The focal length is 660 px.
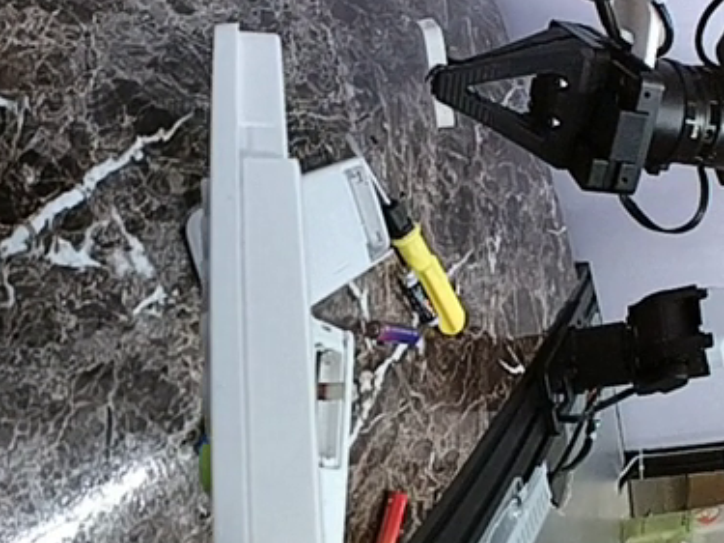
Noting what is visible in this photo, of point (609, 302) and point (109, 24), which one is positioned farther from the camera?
point (609, 302)

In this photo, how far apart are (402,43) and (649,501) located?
821 mm

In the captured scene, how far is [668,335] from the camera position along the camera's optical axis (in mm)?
558

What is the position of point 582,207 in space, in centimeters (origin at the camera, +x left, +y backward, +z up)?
(-28.3, -82.0, 8.0)

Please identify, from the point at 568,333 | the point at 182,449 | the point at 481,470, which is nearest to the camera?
the point at 182,449

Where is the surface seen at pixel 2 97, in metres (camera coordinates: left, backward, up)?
(0.113, -0.183, 0.056)

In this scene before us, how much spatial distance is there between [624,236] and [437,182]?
0.45 m

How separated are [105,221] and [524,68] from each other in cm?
21.7

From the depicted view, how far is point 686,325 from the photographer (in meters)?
0.55

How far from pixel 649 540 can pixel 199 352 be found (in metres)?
0.80

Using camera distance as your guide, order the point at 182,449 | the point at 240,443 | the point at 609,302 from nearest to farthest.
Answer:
the point at 240,443 → the point at 182,449 → the point at 609,302

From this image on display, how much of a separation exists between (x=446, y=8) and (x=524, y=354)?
30.5 centimetres

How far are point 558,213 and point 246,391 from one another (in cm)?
69.5

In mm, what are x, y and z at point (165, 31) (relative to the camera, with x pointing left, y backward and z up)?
(79, -252, 99)

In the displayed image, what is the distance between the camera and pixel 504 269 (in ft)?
1.77

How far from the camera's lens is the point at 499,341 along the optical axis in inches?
19.74

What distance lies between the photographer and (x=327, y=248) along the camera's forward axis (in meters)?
0.29

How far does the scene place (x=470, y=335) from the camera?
0.46 metres

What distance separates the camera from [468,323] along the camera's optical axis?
1.500ft

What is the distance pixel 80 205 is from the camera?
8.04 inches

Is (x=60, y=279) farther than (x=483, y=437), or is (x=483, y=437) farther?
(x=483, y=437)

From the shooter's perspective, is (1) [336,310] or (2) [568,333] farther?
(2) [568,333]

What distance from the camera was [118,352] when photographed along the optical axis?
209mm
